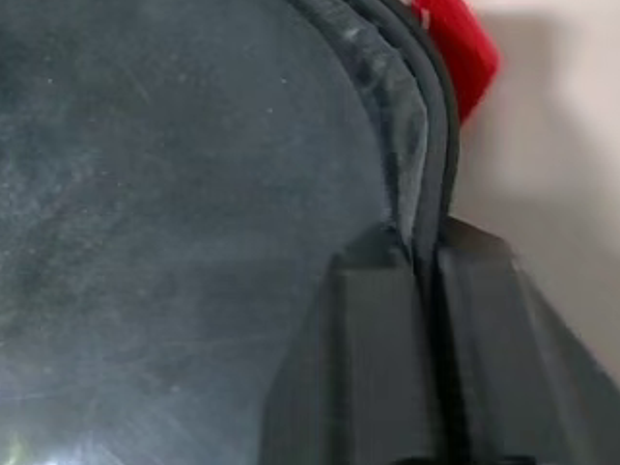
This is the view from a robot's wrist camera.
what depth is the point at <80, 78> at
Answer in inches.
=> 5.4 inches
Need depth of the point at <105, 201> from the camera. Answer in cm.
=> 12.8 centimetres
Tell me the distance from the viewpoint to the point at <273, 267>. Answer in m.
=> 0.108 metres
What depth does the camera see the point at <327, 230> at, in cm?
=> 10.5 centimetres
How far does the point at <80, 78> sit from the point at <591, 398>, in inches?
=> 4.2 inches
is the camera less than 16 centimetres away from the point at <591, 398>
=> yes
